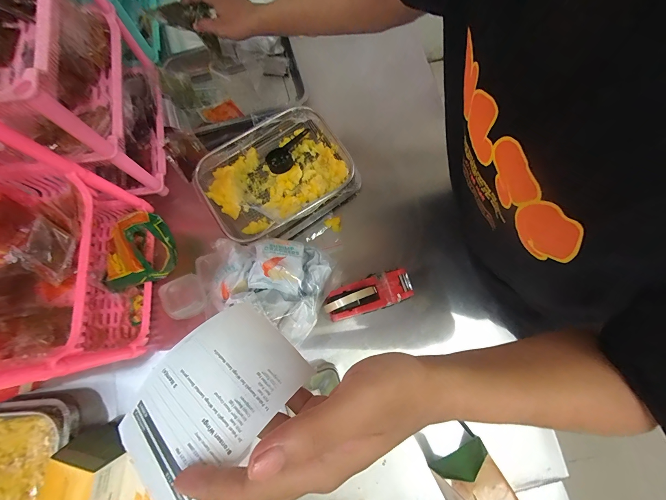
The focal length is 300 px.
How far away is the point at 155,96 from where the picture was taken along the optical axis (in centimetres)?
61.6

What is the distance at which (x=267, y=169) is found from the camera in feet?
2.101

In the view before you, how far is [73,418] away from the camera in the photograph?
54.2cm

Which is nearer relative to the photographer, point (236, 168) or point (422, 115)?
point (236, 168)

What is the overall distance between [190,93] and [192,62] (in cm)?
7.2

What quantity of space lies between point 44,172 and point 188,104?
406 mm

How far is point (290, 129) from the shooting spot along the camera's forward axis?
655 millimetres

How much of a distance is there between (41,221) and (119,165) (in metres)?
0.144

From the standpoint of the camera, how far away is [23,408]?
20.22 inches

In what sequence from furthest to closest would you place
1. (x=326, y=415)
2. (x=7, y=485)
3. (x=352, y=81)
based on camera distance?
(x=352, y=81) > (x=7, y=485) > (x=326, y=415)

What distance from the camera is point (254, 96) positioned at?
0.688 meters

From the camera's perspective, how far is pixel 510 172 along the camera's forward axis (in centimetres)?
25.7

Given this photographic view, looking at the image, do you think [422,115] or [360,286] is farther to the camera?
[422,115]

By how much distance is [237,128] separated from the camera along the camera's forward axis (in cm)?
68.1

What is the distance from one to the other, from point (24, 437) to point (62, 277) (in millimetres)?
311

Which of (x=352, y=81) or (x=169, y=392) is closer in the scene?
(x=169, y=392)

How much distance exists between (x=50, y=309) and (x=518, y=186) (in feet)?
2.054

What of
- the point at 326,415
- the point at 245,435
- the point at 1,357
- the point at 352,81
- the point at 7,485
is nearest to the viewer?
the point at 326,415

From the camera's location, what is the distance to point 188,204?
0.722 metres

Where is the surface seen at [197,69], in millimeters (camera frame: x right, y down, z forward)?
(-321, -426, 700)

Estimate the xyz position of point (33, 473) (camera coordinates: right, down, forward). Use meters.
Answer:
(-0.502, 0.374, 0.494)

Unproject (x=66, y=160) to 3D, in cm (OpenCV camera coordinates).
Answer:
(-39.9, -13.4, 44.2)

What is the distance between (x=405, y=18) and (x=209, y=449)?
570 mm
